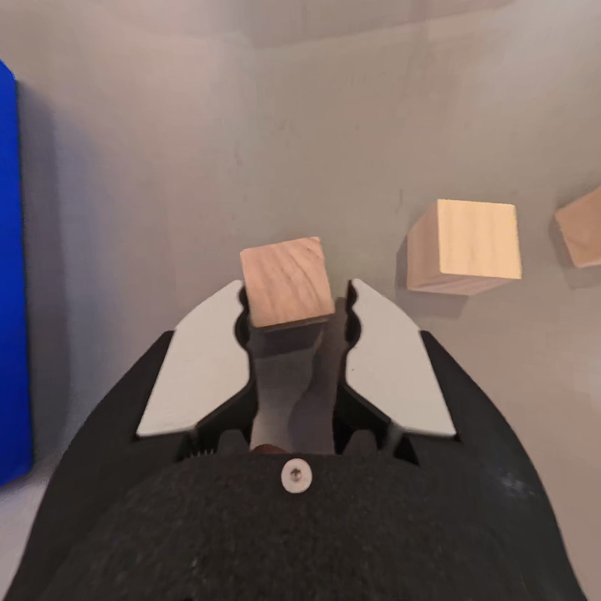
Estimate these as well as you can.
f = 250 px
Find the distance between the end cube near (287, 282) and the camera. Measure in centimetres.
11.9
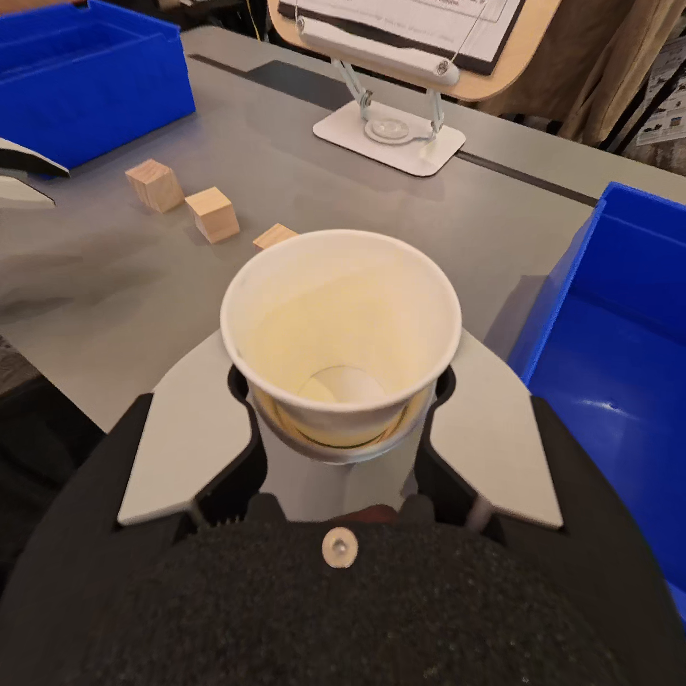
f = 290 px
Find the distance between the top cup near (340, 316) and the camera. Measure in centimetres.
14.5
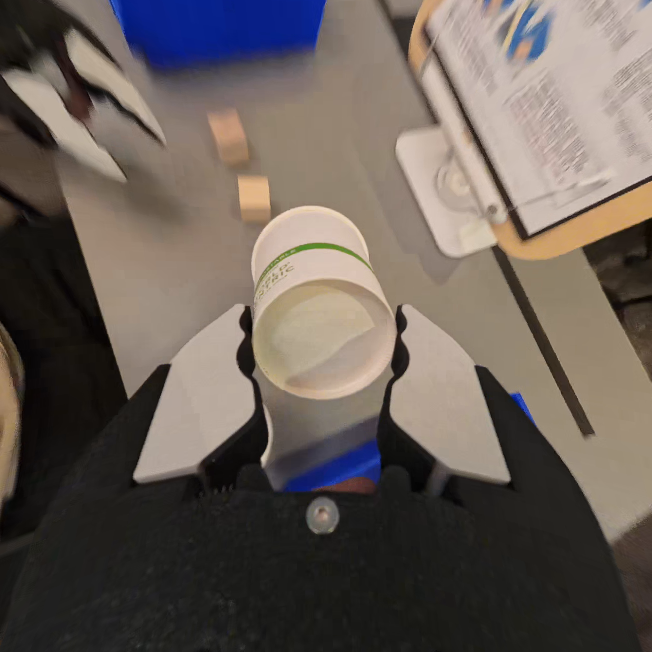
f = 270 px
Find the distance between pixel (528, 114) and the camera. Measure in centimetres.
28.1
